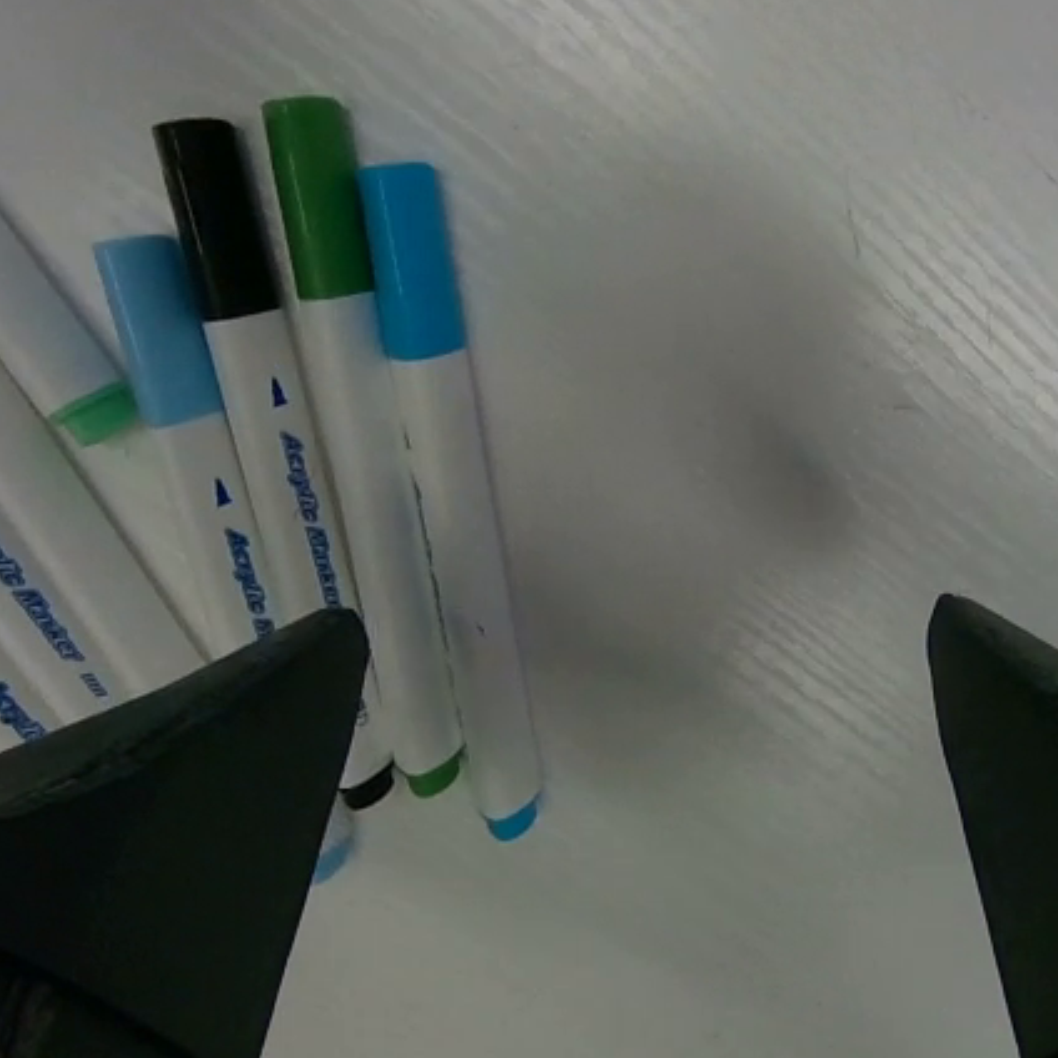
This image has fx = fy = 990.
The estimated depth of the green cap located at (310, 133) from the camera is 15.4 cm.
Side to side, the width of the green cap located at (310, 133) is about 1.2 cm.
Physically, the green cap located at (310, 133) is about 3.1 cm in length.
